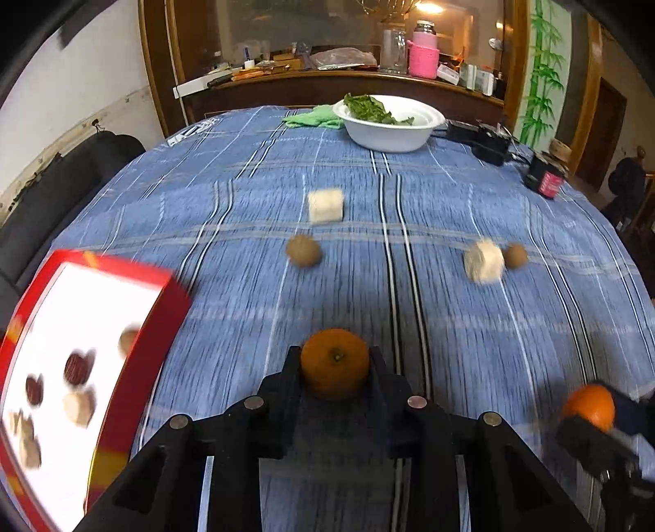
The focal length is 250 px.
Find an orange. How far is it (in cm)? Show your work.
Pixel: (335, 355)
Edges: (335, 328), (335, 400)
Span in pixels = 400 - 328 = 72 px
Actual span ≈ 3.1 cm
Depth = focal length · actual span / span in pixels = 250 · 3.1 / 72 = 10.8 cm
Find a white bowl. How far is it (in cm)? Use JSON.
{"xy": [380, 137], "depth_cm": 25.8}
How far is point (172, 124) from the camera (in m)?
0.92
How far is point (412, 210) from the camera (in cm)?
20.9
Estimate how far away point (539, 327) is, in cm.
13.1
